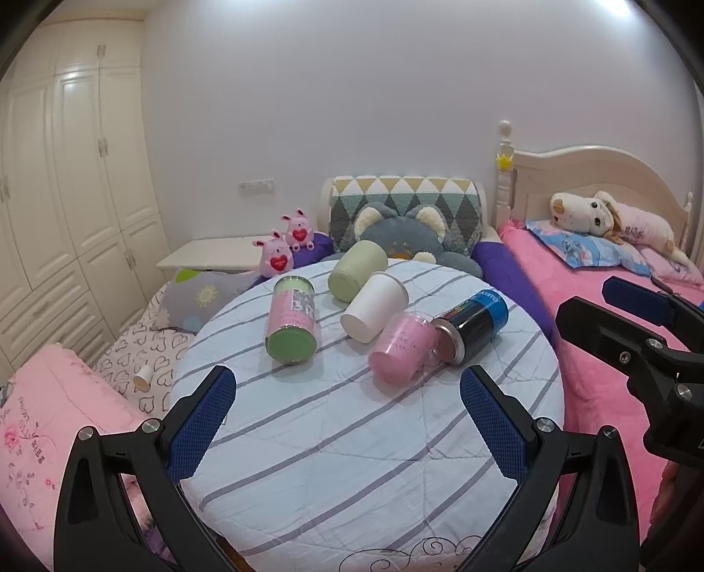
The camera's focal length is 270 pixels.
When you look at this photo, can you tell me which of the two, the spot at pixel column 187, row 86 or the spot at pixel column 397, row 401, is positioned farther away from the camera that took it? the spot at pixel column 187, row 86
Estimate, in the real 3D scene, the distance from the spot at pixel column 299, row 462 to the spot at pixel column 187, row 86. 78 in
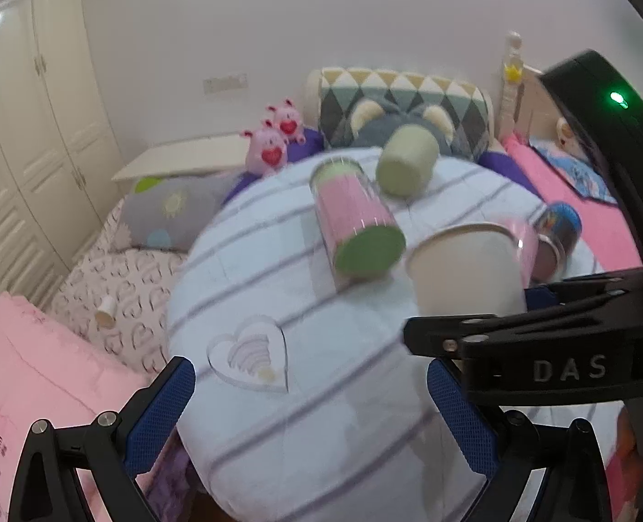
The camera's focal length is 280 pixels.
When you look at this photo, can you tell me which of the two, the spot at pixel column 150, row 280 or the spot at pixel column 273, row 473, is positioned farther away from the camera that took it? the spot at pixel column 150, row 280
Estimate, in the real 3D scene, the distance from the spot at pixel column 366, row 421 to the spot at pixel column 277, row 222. 9 in
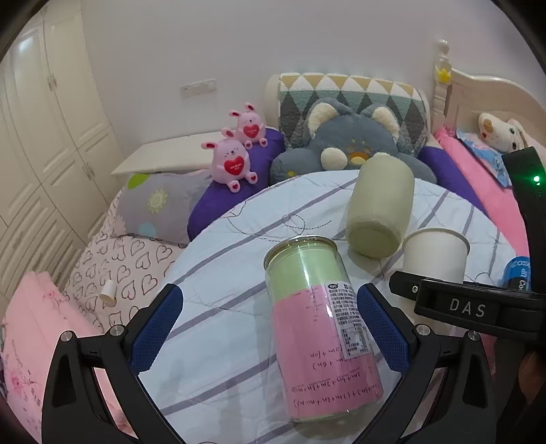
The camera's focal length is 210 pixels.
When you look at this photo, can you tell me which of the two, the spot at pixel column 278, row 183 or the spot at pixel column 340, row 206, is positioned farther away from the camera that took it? the spot at pixel column 278, row 183
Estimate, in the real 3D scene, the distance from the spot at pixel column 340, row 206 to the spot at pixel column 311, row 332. 8 in
